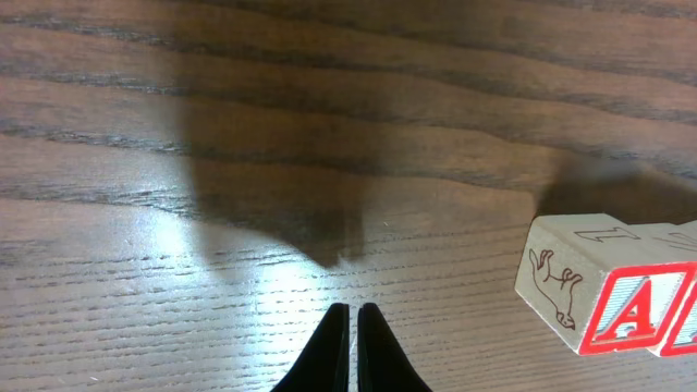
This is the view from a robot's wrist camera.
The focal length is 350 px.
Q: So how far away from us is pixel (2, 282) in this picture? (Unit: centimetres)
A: 8.9cm.
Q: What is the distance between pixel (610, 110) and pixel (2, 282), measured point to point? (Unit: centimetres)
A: 17.3cm.
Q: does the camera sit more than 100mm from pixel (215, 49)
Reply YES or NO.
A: NO.
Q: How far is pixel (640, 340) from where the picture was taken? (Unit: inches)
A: 4.0in.
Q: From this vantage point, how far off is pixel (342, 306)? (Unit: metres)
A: 0.090m.
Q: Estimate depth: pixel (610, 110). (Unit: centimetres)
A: 10.4cm.
